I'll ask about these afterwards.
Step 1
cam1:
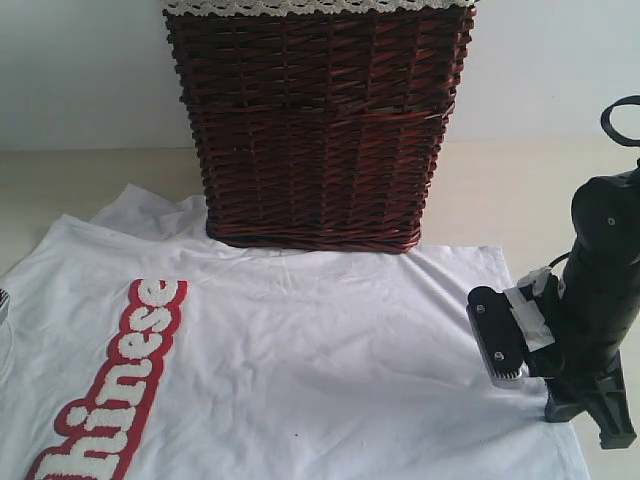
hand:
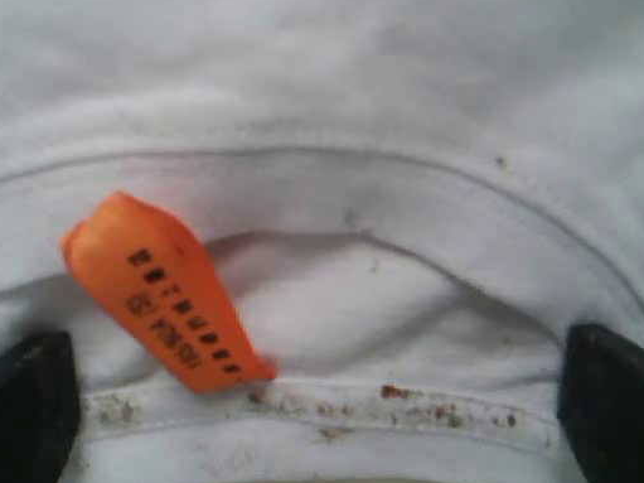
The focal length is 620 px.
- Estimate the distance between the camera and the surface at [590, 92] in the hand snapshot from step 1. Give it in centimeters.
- 10 cm.
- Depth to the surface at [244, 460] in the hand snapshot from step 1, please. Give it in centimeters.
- 13 cm.
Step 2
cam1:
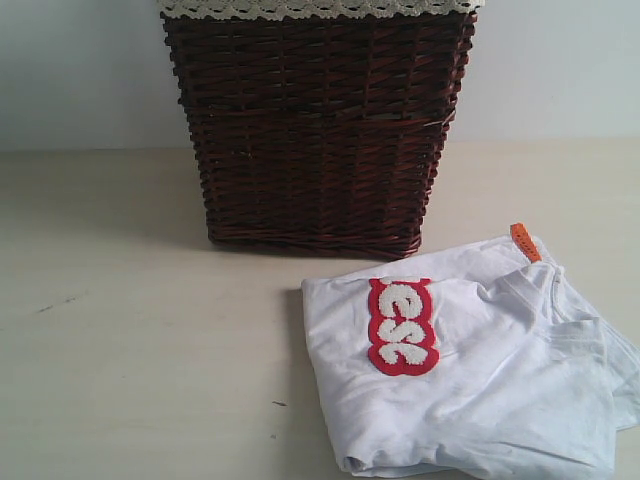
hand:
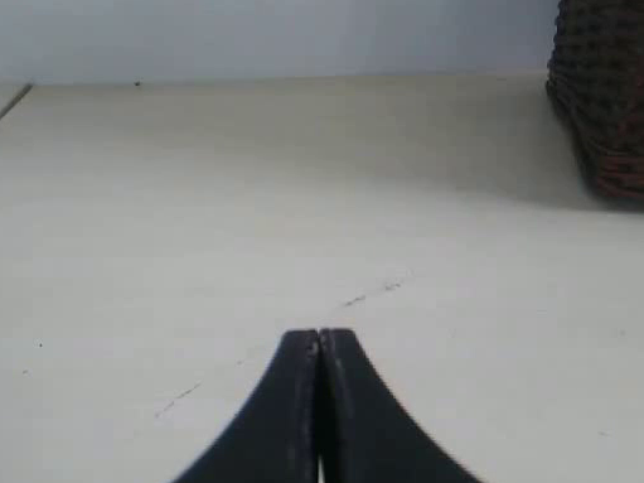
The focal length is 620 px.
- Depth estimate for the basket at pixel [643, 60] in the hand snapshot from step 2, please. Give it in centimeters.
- 39 cm.
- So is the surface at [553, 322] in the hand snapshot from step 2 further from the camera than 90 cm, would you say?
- No.
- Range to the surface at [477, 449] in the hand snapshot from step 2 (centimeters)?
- 30 cm.
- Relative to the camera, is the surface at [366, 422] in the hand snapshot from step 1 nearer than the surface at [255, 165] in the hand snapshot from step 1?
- No.
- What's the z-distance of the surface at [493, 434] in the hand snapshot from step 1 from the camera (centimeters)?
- 13 cm.
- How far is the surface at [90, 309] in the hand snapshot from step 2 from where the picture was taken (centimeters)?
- 39 cm.
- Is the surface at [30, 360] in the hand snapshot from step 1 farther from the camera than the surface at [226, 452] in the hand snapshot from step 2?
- Yes.
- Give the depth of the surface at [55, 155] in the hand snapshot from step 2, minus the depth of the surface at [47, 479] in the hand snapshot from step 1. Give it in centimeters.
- 45 cm.
